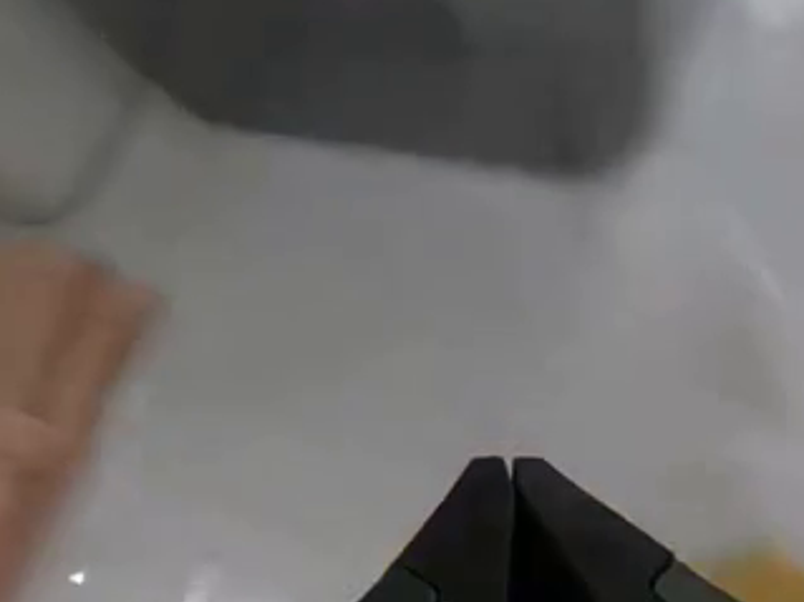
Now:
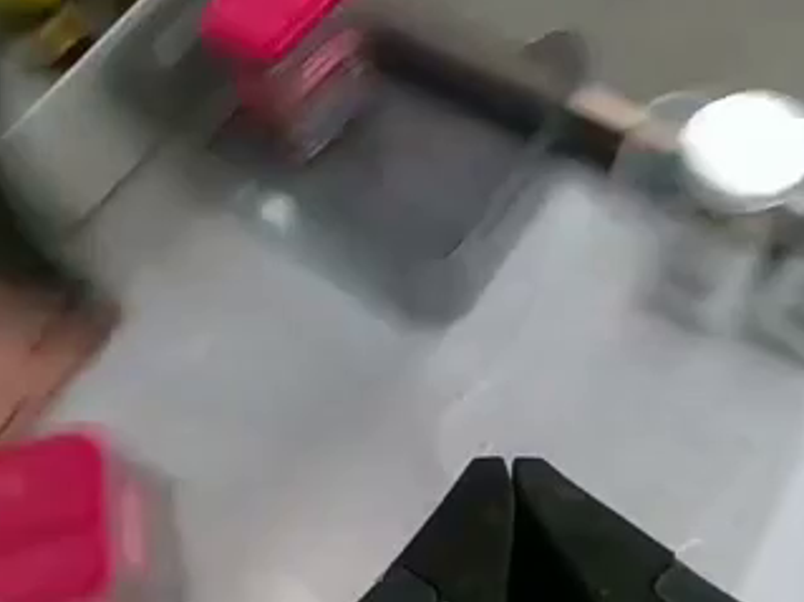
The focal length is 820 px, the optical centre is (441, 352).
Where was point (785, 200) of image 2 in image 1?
out of view
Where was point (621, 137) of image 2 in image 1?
out of view
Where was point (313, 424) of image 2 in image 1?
[463, 373]
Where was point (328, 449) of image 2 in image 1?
[499, 405]
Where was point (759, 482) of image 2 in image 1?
out of view
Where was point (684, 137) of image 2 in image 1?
out of view
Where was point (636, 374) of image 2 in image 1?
out of view
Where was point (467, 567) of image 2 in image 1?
on the gripper
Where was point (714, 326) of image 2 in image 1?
out of view
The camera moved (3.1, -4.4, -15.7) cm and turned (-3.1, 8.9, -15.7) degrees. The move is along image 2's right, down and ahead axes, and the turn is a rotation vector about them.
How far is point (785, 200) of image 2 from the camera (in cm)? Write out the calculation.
Same point in image 1: out of view, so can't triangulate
Depth by eye ≈ 29.8 cm
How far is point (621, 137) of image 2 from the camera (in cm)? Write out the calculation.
Same point in image 1: out of view, so can't triangulate
Depth by eye ≈ 42.1 cm
